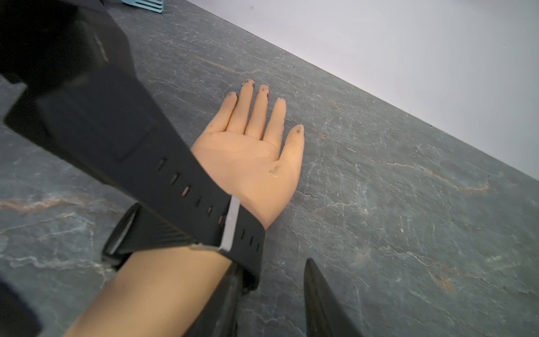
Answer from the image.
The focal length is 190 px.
### In tool terms, how much left/right and up/down until the tool tip points at the metal buckle at (227, 240)?
left: 2.1 centimetres, up: 1.9 centimetres

### Give the depth of the metal buckle at (227, 240) relative to the camera.
approximately 8.7 centimetres

